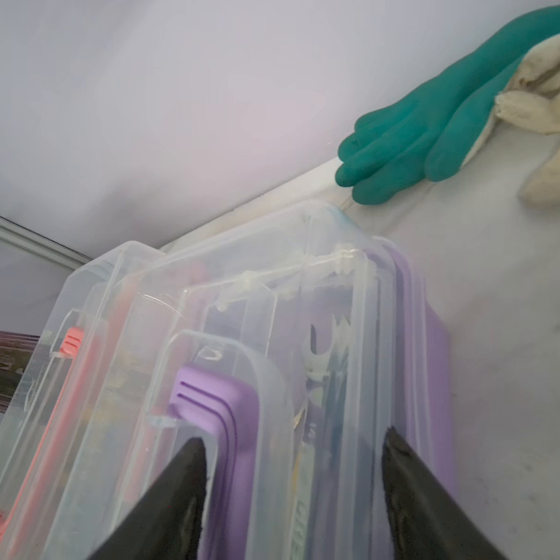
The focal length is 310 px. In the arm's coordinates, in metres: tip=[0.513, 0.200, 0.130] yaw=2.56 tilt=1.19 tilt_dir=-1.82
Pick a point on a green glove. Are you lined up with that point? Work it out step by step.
Green glove: at (412, 141)
Spot straight below the gripper: (315, 458)
Error right in the picture ≈ 0.048 m
Error up in the picture ≈ 0.209 m
Picture right, in the arm's axes = (cos(yaw), sin(yaw)) = (cos(2.56), sin(2.56)) = (-0.836, 0.549)
Picture up, in the arm's axes = (-sin(yaw), cos(yaw)) = (-0.549, -0.836)
Move = error right × picture right + error up × picture up = 0.048 × (-0.836, 0.549) + 0.209 × (-0.549, -0.836) = (-0.155, -0.148) m
New position = tip + move = (0.513, 0.200) + (-0.155, -0.148) = (0.358, 0.052) m
Distance to move = √((-0.155)² + (-0.148)²) = 0.214 m
Lined up (within 0.02 m)? 0.214 ≥ 0.02, so no
